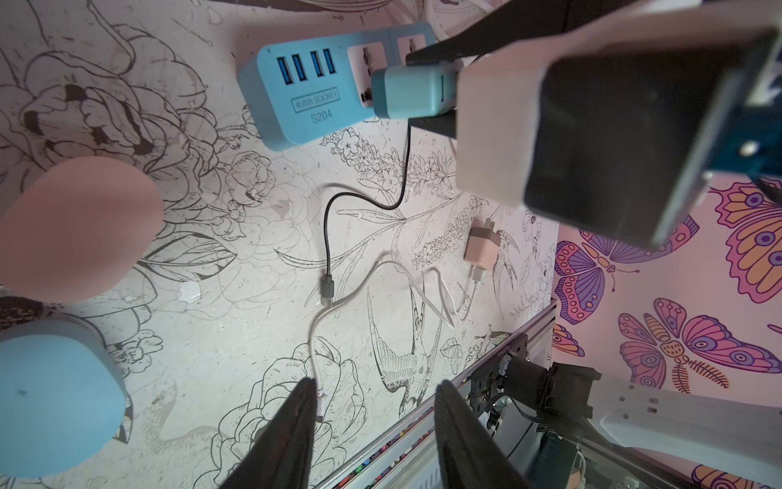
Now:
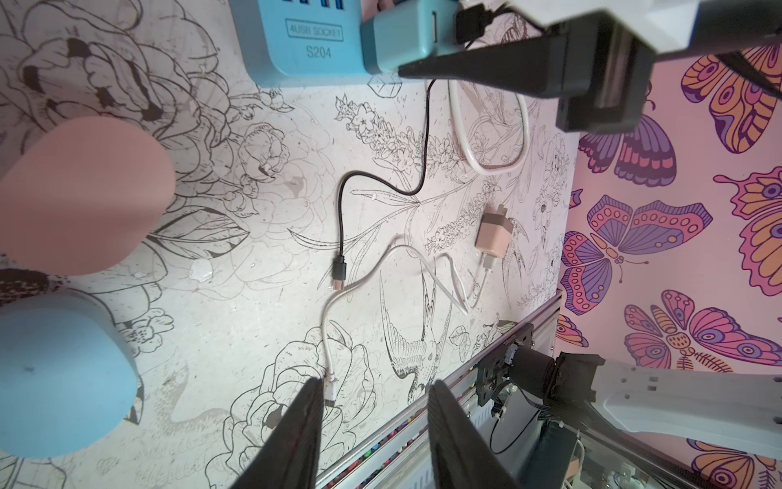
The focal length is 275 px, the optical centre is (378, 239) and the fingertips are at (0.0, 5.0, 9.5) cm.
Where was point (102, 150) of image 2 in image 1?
[95, 186]
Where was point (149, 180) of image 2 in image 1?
[139, 211]
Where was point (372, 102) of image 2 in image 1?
[356, 126]
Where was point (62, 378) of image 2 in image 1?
[53, 399]
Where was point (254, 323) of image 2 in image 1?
[242, 341]
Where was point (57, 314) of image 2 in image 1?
[50, 339]
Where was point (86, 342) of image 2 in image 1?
[77, 364]
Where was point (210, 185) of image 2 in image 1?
[199, 211]
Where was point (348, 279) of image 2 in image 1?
[336, 295]
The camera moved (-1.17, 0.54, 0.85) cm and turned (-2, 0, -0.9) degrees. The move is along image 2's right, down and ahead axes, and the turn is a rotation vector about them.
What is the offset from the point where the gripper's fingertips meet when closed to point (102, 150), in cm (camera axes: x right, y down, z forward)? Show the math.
In image 1: (95, 186)
Lens distortion: small
Corrected for the turn = (95, 186) rotated by (2, 0, 0.9) degrees = (94, 171)
Shift in y = 171 - 150 = 21 px
Pixels from centre = 171 - 239 = -68 px
Depth = (focal length × move down - pixels from centre × move ahead) / shift = (275 × 0.54 - (-68) × 0.85) / 21 = (148.5 - (-57.8)) / 21 = 206.3 / 21 = 9.8 cm
Right of the camera ≈ -9.9 cm
Down from the camera ≈ -3.0 cm
Offset = (right, down, depth) - fingertips = (-9.9, -3.0, 9.8) - (0.0, 5.0, 9.5) = (-9.9, -8.0, 0.3) cm
Between the fingers? no
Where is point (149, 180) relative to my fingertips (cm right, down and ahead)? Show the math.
In image 1: (139, 211)
Lens distortion: small
Corrected for the turn = (139, 211) rotated by (2, 0, 0.9) degrees = (138, 197)
Shift in y = 197 - 180 = 17 px
Pixels from centre = 197 - 239 = -42 px
Depth = (focal length × move down - pixels from centre × move ahead) / shift = (275 × 0.54 - (-42) × 0.85) / 17 = (148.5 - (-35.7)) / 17 = 184.2 / 17 = 10.8 cm
Right of the camera = (x - centre x) × depth / focal length = (149 - 378) × 10.8 / 275 = -9.0 cm
Down from the camera = (y - centre y) × depth / focal length = (180 - 239) × 10.8 / 275 = -2.3 cm
Offset = (right, down, depth) - fingertips = (-9.0, -2.3, 10.8) - (0.0, 5.0, 9.5) = (-9.0, -7.3, 1.3) cm
Between the fingers? no
